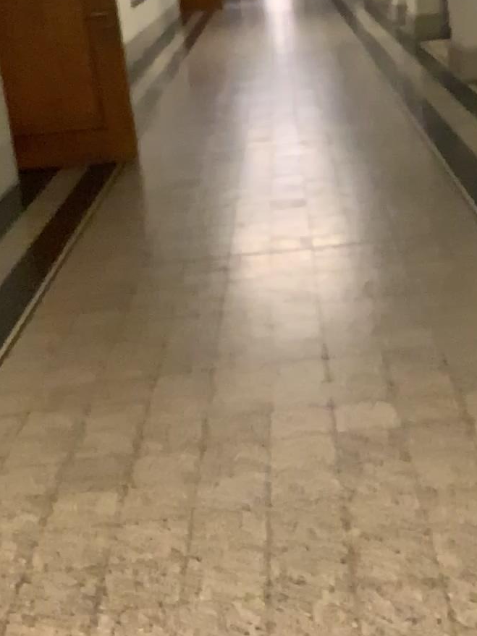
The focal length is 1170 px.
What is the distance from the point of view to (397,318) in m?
4.37

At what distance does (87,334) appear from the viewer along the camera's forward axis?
14.9 feet

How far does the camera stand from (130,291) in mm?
4982

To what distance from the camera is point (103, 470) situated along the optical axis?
3447 mm

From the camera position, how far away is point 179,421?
3712 mm

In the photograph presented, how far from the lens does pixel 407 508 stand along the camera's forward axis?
9.93 feet
